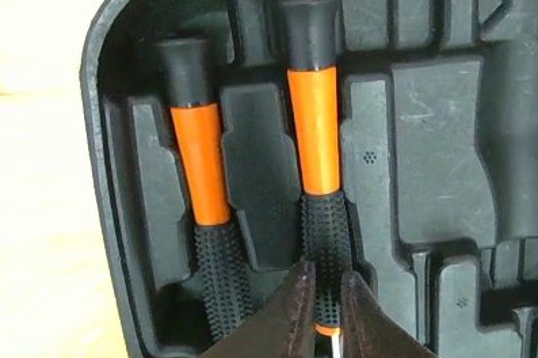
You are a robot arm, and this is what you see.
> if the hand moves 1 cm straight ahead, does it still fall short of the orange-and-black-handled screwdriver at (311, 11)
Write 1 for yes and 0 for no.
1
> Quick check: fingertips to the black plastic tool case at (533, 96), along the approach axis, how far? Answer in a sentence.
In the pointing direction, the distance still to close between the jaws and the black plastic tool case at (533, 96) is 4.4 cm.
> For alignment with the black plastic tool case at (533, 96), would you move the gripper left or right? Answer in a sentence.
Relative to my fingers, the black plastic tool case at (533, 96) is on my right.
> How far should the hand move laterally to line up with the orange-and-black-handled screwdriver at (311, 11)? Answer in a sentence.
The lateral offset of the orange-and-black-handled screwdriver at (311, 11) from the gripper fingertips is 0.4 cm left.
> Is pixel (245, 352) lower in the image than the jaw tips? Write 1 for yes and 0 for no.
1.
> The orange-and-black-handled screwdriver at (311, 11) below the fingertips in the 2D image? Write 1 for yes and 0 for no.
0.
